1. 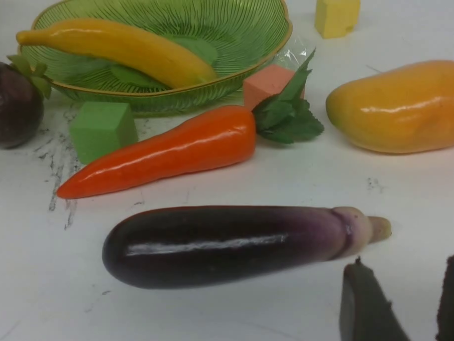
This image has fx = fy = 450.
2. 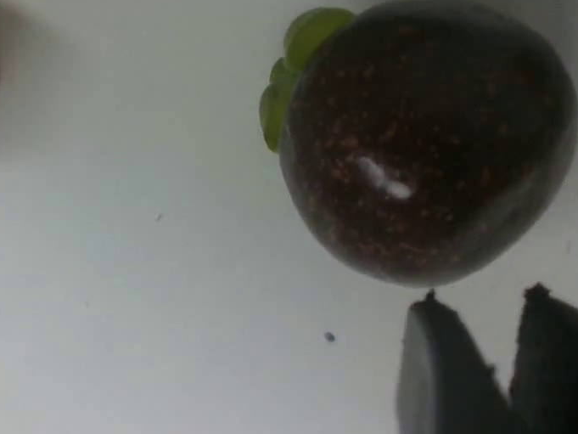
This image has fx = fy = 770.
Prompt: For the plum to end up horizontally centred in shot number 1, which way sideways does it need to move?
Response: right

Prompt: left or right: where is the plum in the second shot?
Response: right

